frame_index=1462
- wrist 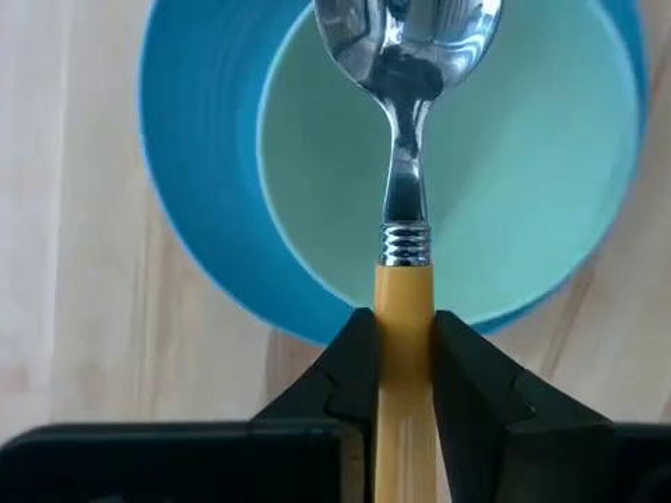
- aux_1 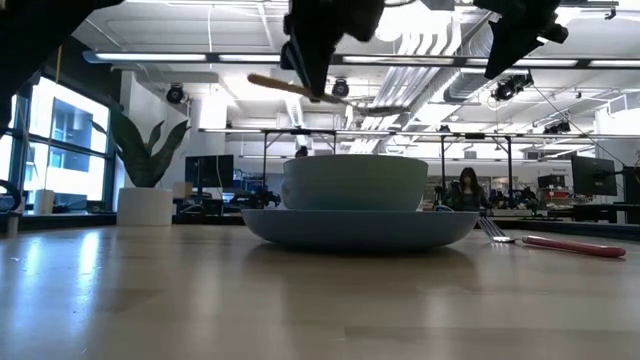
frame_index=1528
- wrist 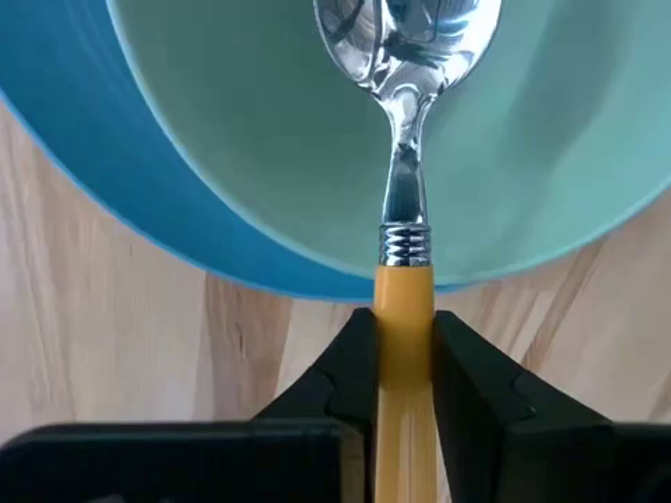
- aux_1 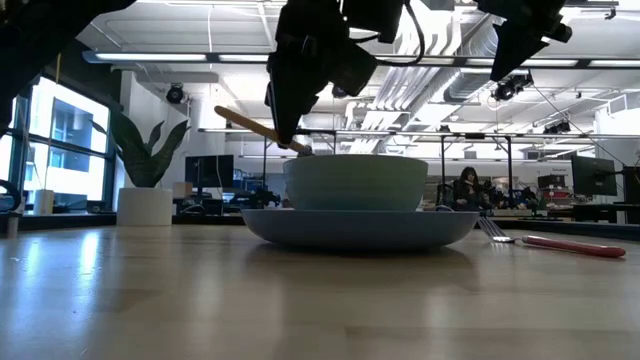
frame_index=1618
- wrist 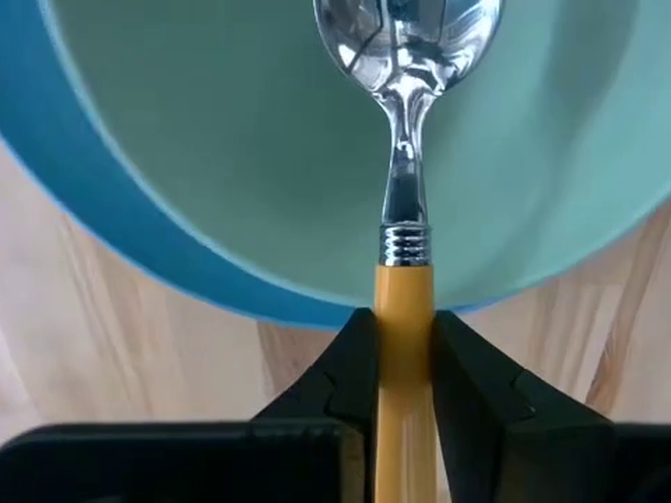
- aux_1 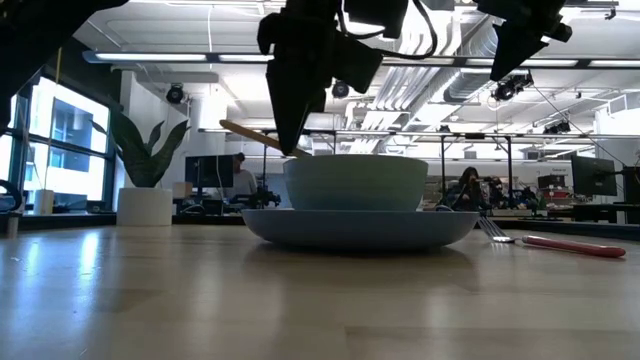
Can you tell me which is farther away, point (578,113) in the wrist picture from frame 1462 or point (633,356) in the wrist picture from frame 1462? point (633,356) in the wrist picture from frame 1462
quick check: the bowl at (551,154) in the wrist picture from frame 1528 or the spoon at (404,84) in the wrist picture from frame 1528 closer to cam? spoon
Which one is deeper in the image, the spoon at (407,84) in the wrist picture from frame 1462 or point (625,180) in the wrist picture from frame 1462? point (625,180) in the wrist picture from frame 1462
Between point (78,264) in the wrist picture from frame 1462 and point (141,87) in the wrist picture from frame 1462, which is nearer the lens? point (141,87) in the wrist picture from frame 1462
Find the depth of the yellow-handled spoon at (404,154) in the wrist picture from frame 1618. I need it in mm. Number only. 100
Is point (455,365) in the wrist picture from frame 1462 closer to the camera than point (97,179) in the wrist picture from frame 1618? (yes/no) Yes.
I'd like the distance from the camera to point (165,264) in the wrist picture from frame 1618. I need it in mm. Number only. 184
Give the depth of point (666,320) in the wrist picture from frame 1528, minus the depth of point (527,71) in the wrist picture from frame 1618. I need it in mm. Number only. 97
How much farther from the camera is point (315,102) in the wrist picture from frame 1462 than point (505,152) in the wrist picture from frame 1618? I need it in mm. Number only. 53
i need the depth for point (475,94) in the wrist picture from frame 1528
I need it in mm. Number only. 155
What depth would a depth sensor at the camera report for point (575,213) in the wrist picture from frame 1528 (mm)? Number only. 123
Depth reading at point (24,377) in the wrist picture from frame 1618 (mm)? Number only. 261
